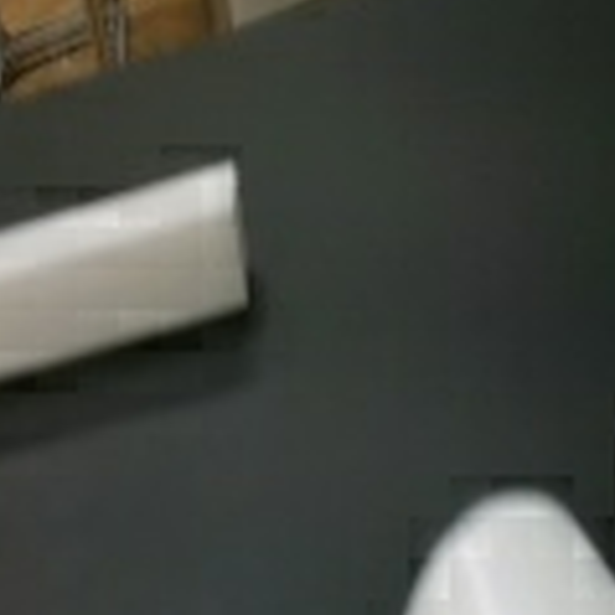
<question>If you measured from the camera, how much farther would the spot at pixel x=240, y=302 be than the spot at pixel x=374, y=545?</question>
<answer>8.0 cm.</answer>
<question>Is the spot at pixel x=395, y=571 at a shallower depth than the spot at pixel x=581, y=157?</question>
<answer>Yep.</answer>
<question>Quick one: depth of the spot at pixel x=95, y=436?</question>
<answer>35.5 cm.</answer>
<question>In this image, which is closer: the spot at pixel x=612, y=591 or the spot at pixel x=59, y=260?</question>
<answer>The spot at pixel x=612, y=591.</answer>
<question>Can you estimate how far the spot at pixel x=395, y=571 is from the spot at pixel x=612, y=591?</question>
<answer>10.0 cm.</answer>
